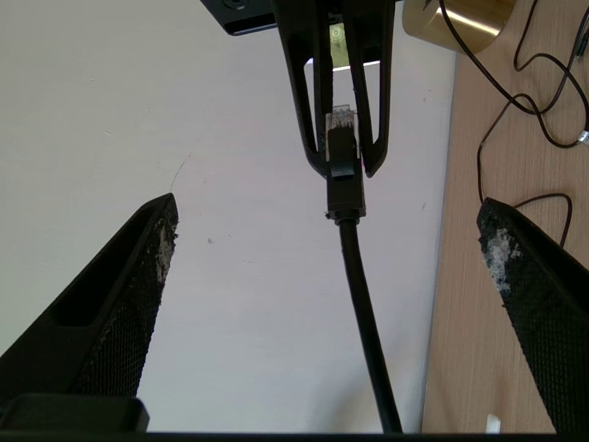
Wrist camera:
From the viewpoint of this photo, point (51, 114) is 448 millimetres away.
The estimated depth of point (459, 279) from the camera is 517 millimetres.
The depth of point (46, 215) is 436 millimetres.
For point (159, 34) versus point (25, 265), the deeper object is point (159, 34).
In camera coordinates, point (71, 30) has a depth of 464 millimetres.
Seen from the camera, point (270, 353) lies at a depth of 488 millimetres.
